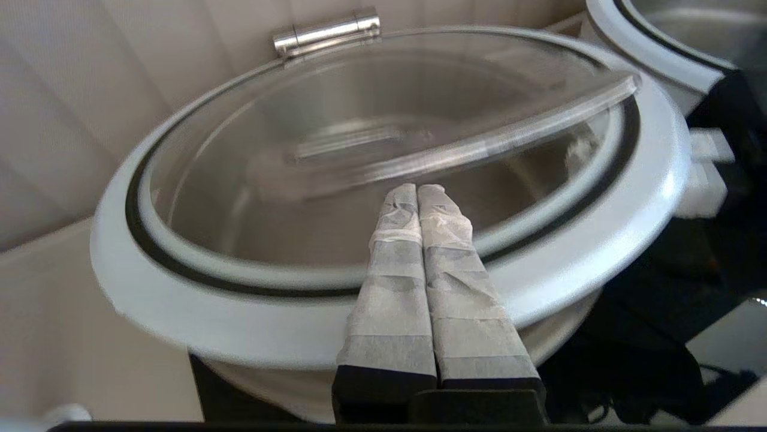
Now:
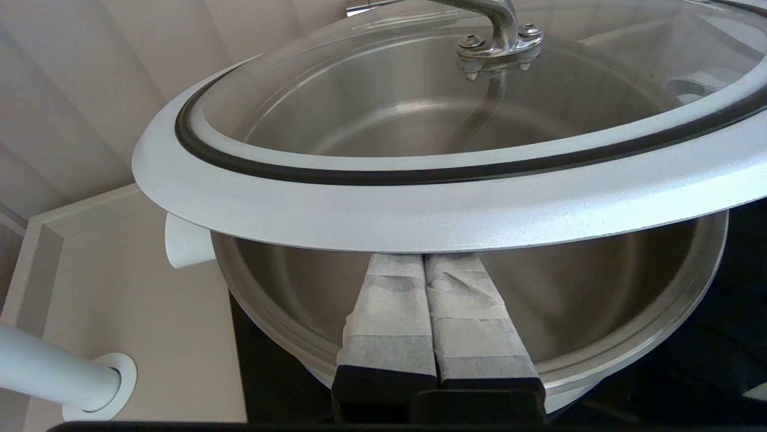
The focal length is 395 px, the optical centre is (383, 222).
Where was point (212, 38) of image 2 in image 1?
[141, 78]
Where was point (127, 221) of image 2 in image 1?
[69, 266]
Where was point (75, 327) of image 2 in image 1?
[20, 384]
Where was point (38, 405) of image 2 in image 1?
out of view
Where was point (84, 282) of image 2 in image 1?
[26, 335]
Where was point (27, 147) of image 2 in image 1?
out of view
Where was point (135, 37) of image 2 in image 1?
[58, 82]
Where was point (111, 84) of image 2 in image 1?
[37, 130]
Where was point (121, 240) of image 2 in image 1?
[64, 286]
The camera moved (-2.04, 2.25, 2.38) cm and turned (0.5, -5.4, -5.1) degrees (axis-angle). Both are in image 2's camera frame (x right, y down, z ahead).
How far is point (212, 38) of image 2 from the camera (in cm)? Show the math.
In image 1: (141, 78)
Lens distortion: small
With the camera's turn undone = (141, 78) rotated by (-0.5, 5.4, 5.1) degrees = (203, 71)
Shift in y = 71 − 38 = 33 px
Pixels from centre = 71 − 222 = -151 px
Depth = (focal length × move down − pixels from centre × move ahead) ÷ shift = (395 × 2.25 − (-151) × 2.38) ÷ 33 = (888.75 − (-359.38)) ÷ 33 = 1248.13 ÷ 33 = 37.8 cm
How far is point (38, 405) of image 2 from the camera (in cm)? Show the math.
In image 1: out of view, so can't triangulate
Estimated depth ≈ 29.2 cm
